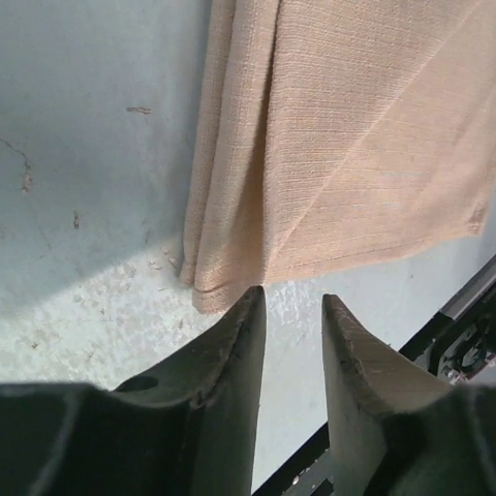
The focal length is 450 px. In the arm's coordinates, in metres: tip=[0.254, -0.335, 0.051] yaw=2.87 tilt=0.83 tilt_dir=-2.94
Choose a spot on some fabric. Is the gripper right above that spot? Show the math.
Fabric: pixel (364, 90)
Spot straight below the gripper: (231, 265)
Gap right in the image ≈ 0.069 m
Gap up in the image ≈ 0.055 m
Image right, in the arm's axes = (cos(yaw), sin(yaw)) = (cos(2.87), sin(2.87)) = (-0.963, 0.268)
Image up, in the arm's axes = (-sin(yaw), cos(yaw)) = (-0.268, -0.963)
Move = gap right × image right + gap up × image up = 0.069 × (-0.963, 0.268) + 0.055 × (-0.268, -0.963) = (-0.081, -0.034) m
New position = tip + move = (0.254, -0.335) + (-0.081, -0.034) = (0.173, -0.369) m
Length of the move = √((-0.081)² + (-0.034)²) = 0.088 m
Lined up (within 0.02 m)? 0.088 ≥ 0.02, so no
